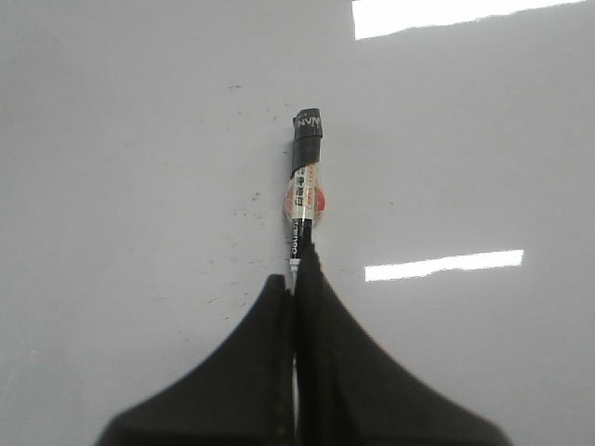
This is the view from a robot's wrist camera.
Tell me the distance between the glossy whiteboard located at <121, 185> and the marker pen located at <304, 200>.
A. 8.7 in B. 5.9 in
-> B.
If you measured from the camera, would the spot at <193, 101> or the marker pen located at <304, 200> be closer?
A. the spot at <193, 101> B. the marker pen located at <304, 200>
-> B.
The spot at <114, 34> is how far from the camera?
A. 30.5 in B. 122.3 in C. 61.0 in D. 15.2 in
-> D.
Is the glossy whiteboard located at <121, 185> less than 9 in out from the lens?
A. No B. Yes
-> A.
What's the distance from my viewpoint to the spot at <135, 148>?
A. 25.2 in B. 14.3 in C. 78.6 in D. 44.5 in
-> B.
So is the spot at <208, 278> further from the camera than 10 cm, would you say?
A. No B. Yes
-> B.
